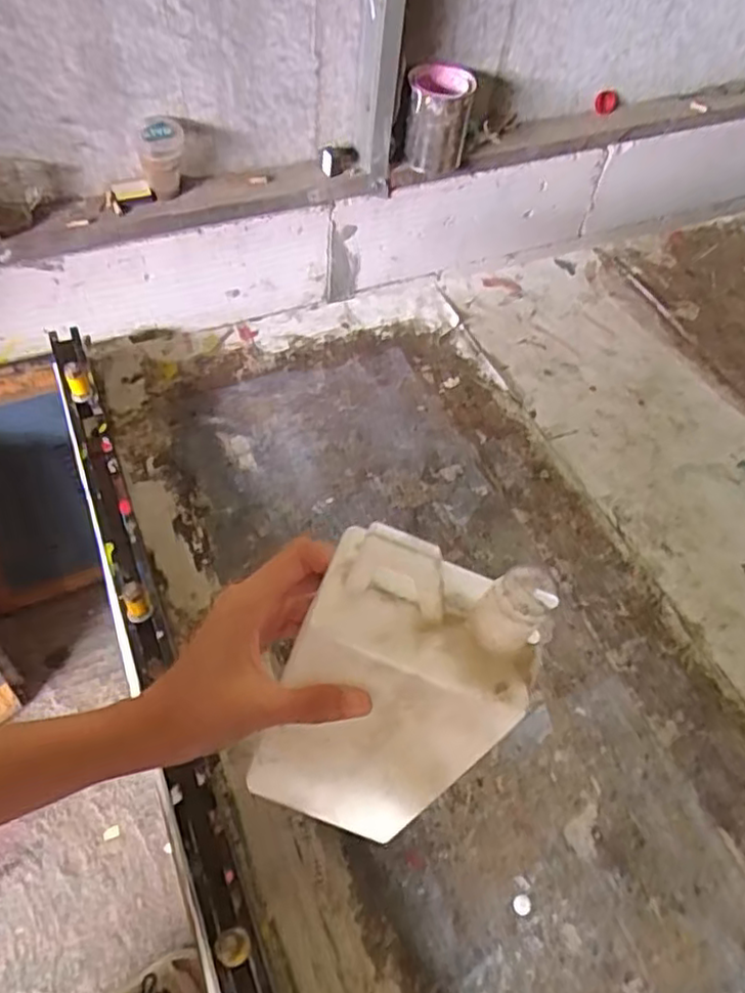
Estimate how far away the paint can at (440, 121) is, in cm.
114.3
